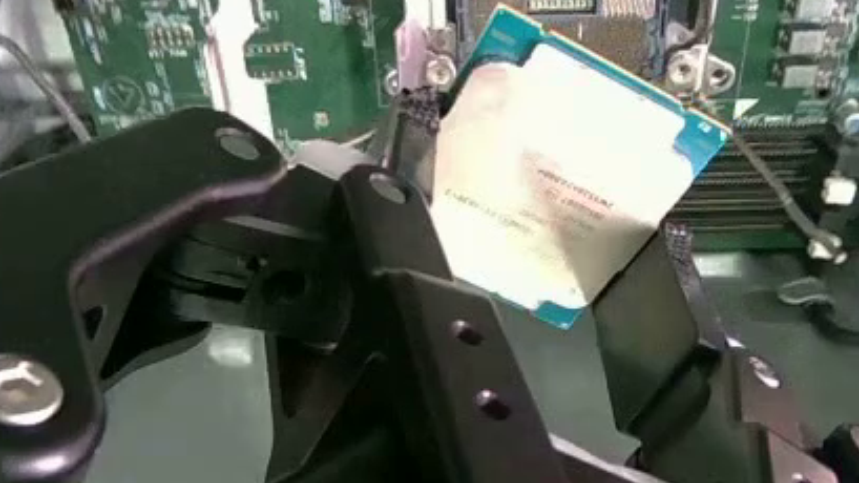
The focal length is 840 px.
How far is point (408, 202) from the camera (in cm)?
11.5
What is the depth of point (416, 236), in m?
0.108
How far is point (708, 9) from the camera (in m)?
0.228
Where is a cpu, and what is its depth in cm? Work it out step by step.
Position in the image: (568, 160)
Endpoints: (442, 118), (650, 232)
Size in the image = √((650 − 442)² + (232 − 118)²) = 237 px
Real size ≈ 4.4 cm
Distance from the camera = focal length × real size / size in the image = 840 × 4.4 / 237 = 15.6 cm
